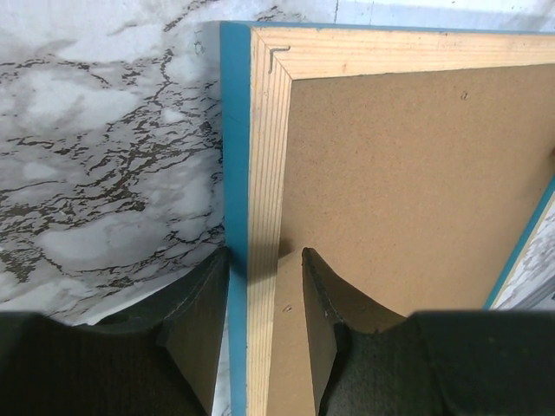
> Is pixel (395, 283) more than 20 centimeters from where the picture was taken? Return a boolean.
true
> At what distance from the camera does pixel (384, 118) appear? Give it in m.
0.145 meters
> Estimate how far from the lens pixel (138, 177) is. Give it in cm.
11.4 centimeters
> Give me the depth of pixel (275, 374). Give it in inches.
8.1 inches
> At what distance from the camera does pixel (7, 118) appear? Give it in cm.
8.8 centimeters
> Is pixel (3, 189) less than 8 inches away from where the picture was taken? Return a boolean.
true
